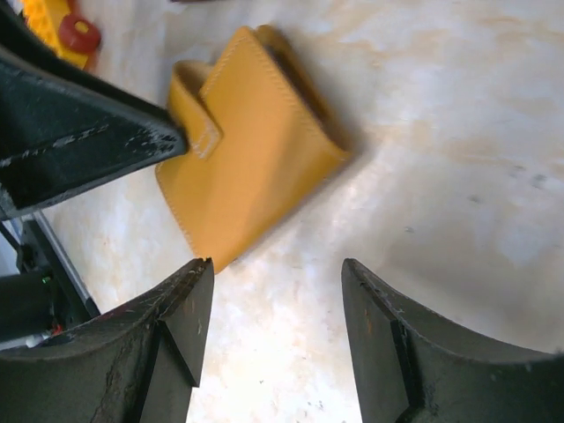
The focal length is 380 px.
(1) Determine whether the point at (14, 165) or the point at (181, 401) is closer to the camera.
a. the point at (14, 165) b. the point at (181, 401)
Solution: b
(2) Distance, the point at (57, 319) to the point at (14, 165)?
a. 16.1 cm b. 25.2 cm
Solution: b
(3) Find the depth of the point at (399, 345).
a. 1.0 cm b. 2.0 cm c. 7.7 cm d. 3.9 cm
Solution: c
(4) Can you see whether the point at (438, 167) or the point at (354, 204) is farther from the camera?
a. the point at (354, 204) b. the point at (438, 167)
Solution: a
